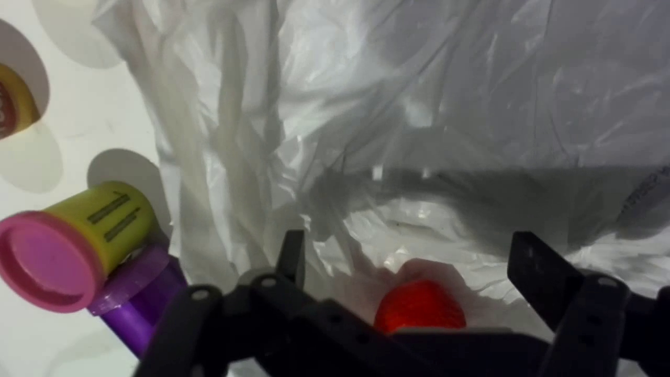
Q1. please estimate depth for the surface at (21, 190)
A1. Estimated at 22.4 centimetres.

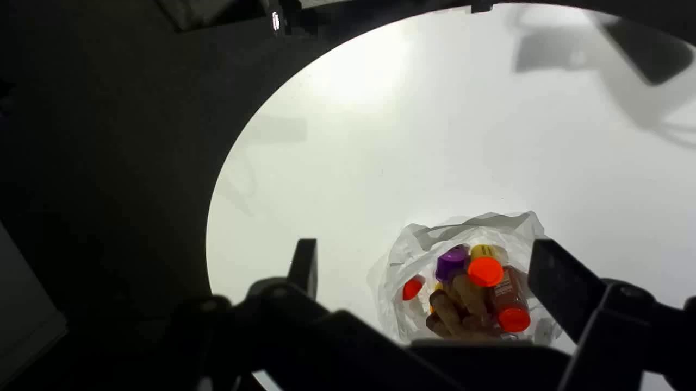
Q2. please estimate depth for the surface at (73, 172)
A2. Estimated at 184.5 centimetres.

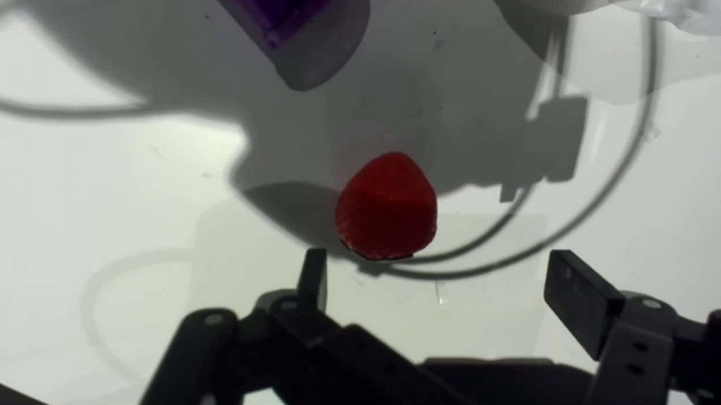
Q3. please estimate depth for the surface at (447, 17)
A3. Estimated at 17.6 centimetres.

